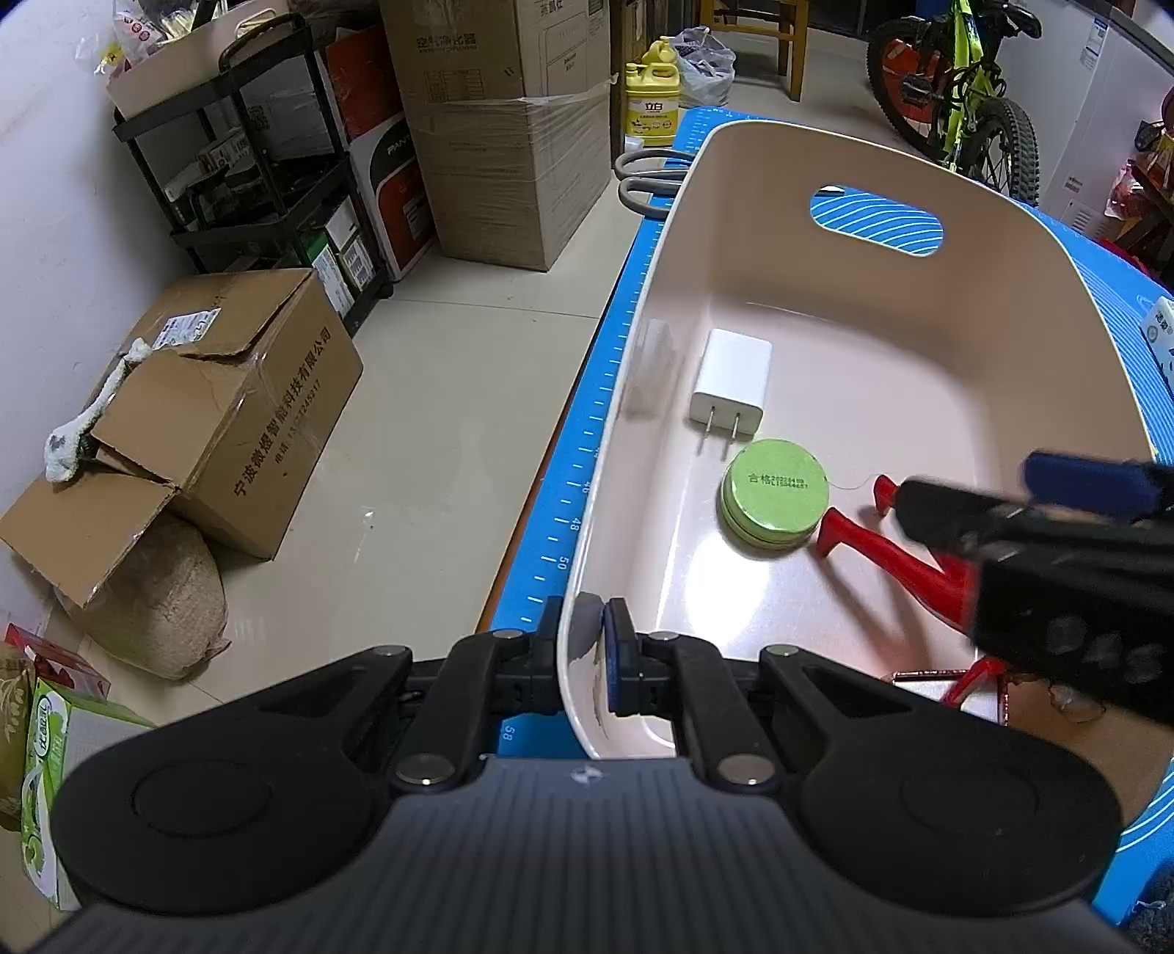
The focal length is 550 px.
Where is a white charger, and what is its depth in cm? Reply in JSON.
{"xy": [733, 385], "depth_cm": 25.5}
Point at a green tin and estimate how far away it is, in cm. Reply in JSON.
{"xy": [775, 494], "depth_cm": 22.8}
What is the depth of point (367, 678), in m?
0.08
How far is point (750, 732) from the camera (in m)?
0.07
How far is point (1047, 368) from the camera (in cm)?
20.1
